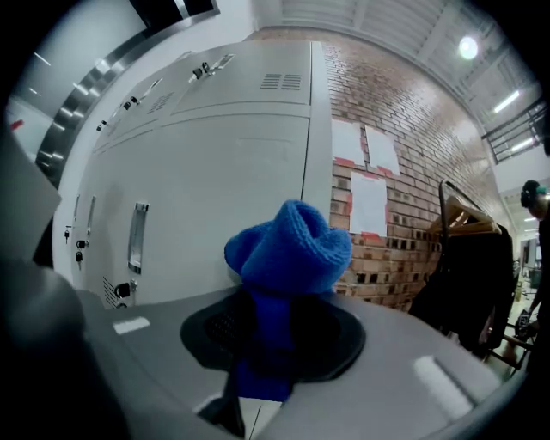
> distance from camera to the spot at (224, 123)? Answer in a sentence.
The estimated depth of the spot at (224, 123) from the camera is 153 mm.
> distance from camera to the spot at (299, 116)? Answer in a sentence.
The estimated depth of the spot at (299, 116) from the camera is 148 mm.
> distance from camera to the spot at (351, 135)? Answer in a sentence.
The estimated depth of the spot at (351, 135) from the camera is 606 mm.
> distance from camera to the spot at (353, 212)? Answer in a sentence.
The estimated depth of the spot at (353, 212) from the camera is 547 mm.
